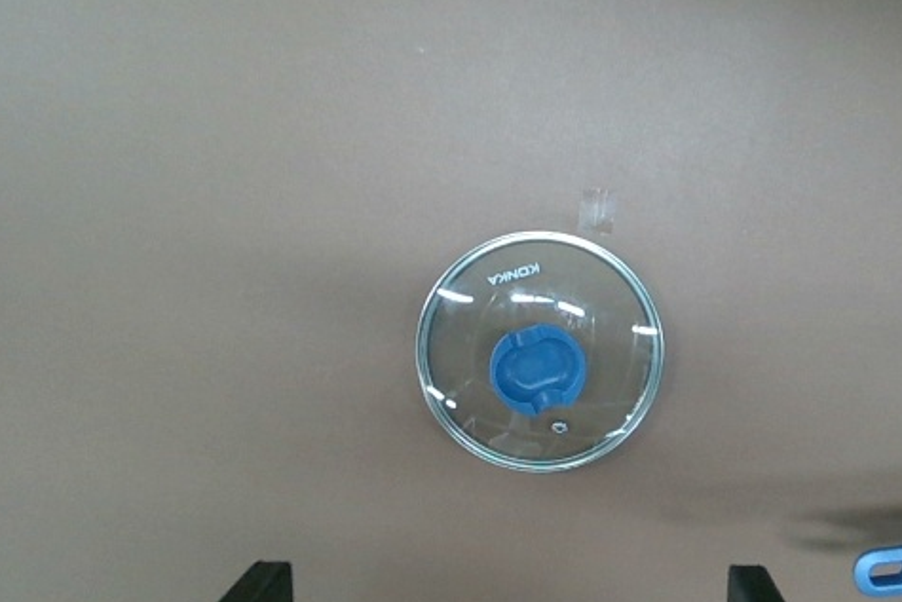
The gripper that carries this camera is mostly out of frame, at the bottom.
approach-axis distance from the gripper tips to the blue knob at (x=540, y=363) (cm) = 30.4
